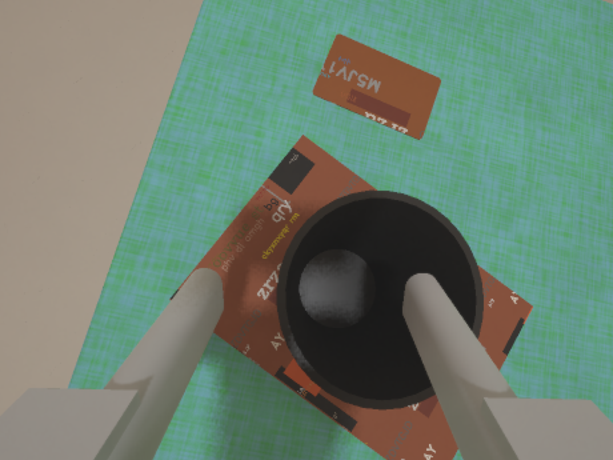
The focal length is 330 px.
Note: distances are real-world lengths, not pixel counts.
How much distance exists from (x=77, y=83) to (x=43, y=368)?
2.734ft

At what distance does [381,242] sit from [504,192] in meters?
0.130

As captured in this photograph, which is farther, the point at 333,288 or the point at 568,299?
the point at 568,299

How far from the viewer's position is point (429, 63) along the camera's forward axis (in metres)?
0.243

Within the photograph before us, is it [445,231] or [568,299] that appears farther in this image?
[568,299]

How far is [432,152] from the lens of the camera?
9.13 inches

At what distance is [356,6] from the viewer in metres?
0.244

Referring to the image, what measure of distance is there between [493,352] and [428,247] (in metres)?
0.119

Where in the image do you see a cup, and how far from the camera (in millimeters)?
[371, 295], 199 millimeters

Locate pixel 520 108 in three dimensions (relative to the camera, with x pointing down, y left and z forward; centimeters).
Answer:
(-9.4, -16.6, 24.5)

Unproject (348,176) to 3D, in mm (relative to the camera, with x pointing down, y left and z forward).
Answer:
(-35, -28, 213)

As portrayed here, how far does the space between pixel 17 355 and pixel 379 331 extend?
1.123 metres

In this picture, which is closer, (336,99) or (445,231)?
(445,231)

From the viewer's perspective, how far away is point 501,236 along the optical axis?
22.8 cm

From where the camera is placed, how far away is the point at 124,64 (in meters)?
1.048

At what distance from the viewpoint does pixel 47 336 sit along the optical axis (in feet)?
2.997

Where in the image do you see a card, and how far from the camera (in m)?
[377, 87], 0.234 m

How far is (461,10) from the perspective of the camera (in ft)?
0.830

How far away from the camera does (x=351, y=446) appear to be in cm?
19.8
